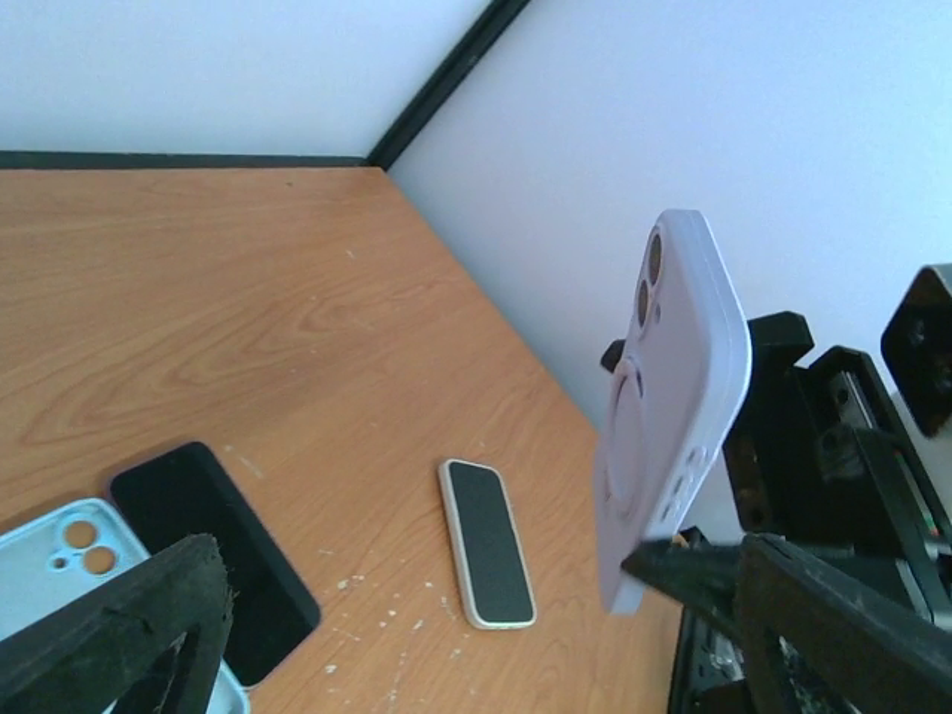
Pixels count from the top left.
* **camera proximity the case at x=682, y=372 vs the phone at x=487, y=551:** case
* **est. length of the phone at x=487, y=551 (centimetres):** 15
